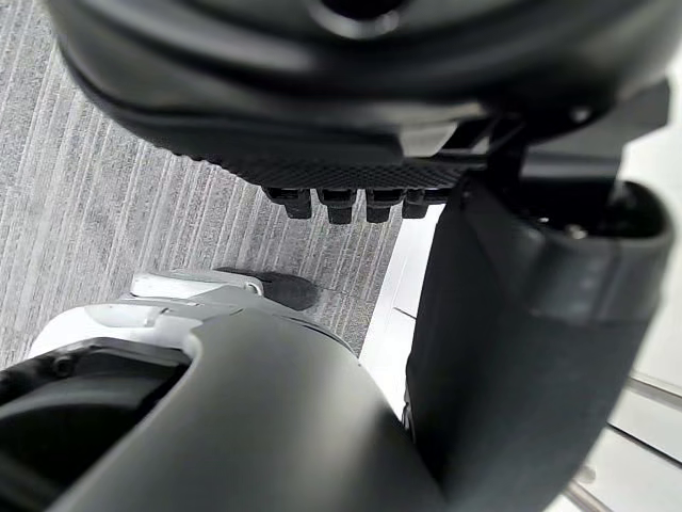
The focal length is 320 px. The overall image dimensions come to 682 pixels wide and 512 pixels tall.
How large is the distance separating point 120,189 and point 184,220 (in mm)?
105

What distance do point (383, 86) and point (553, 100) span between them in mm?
24

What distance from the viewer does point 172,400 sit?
0.059 m

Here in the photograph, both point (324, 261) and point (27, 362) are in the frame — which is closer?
point (27, 362)

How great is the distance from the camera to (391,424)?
0.073 metres

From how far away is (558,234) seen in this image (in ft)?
0.131

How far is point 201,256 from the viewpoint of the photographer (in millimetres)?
549

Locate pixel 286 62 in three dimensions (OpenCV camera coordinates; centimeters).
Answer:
(-0.9, -2.8, 4.2)

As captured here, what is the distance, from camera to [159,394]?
62 millimetres

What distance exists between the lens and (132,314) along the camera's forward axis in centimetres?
10.6

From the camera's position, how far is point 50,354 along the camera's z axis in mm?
74

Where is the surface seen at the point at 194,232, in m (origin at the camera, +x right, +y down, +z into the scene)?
(-0.279, -0.068, 0.542)

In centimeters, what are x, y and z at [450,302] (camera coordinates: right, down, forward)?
(1.7, 0.5, 5.7)

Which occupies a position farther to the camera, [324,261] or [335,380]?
[324,261]

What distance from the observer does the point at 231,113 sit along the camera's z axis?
5.0cm

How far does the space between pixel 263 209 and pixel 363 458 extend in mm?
549

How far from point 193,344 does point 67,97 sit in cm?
64.2

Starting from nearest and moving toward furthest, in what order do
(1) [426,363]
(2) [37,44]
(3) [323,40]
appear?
(3) [323,40] → (1) [426,363] → (2) [37,44]

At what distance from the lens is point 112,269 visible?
52.4cm

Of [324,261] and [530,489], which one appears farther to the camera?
[324,261]

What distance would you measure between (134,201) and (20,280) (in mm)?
228

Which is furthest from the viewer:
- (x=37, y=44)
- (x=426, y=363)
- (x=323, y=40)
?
(x=37, y=44)

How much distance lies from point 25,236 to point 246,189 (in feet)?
1.155
